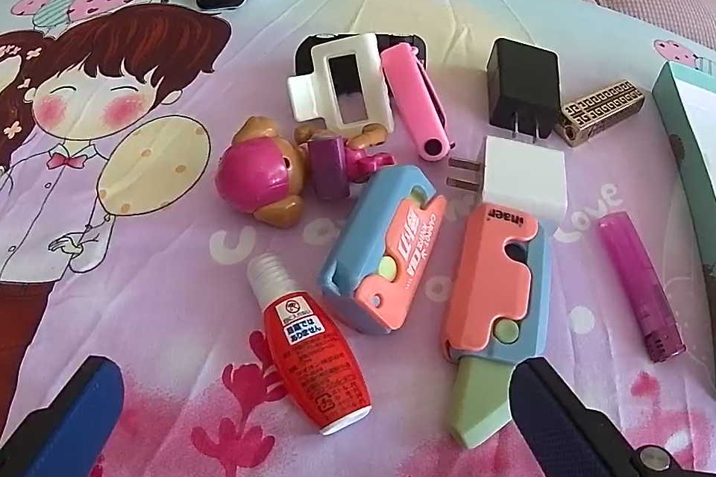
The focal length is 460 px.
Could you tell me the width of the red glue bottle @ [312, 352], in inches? 1.0
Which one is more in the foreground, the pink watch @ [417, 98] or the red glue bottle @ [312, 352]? red glue bottle
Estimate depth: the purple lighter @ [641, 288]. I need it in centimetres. 17.8
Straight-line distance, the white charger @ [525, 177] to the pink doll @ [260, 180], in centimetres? 12.0
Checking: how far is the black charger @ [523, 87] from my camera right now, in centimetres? 22.7
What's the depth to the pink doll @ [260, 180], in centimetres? 18.9
